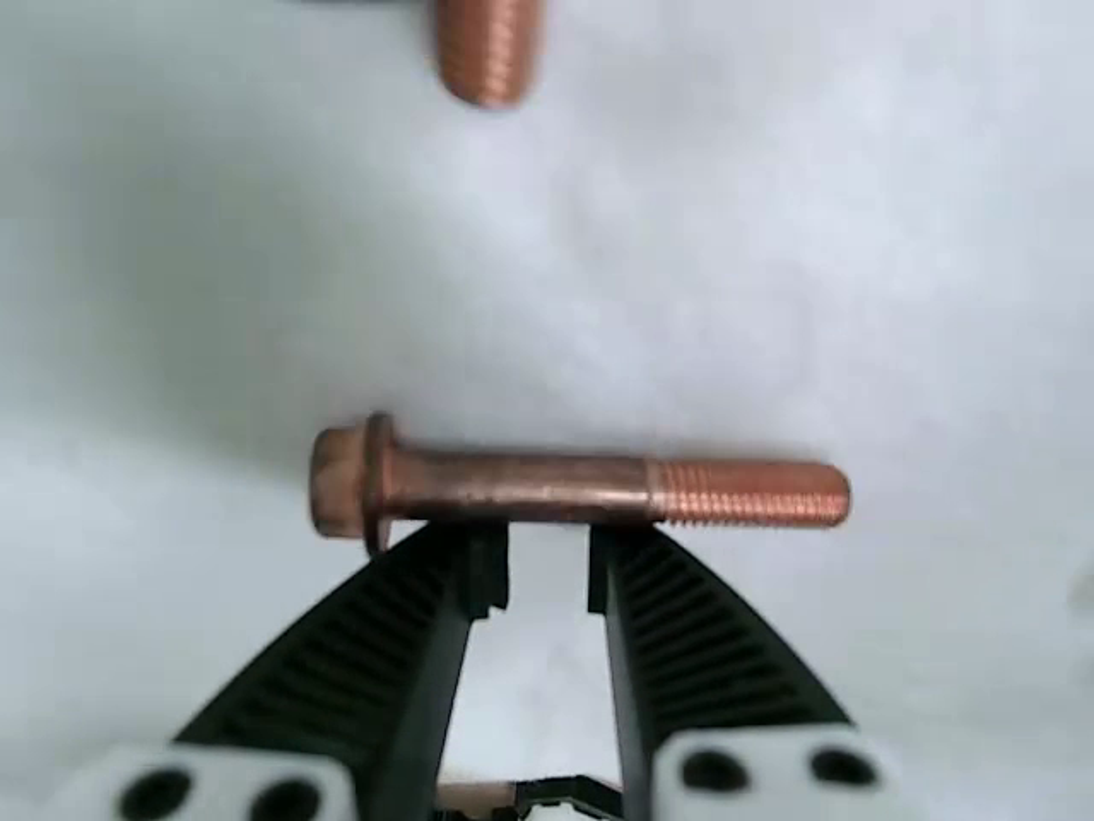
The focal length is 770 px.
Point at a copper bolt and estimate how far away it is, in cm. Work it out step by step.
Location: (575, 490)
Edge pixels: (310, 483), (848, 483)
Span in the image = 848 − 310 = 538 px
Real span ≈ 8.2 cm
Distance = focal length × real span ÷ span in the image = 770 × 8.2 ÷ 538 = 11.7 cm
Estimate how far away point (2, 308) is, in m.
0.108
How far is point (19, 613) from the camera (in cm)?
15.6
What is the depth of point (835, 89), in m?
0.084
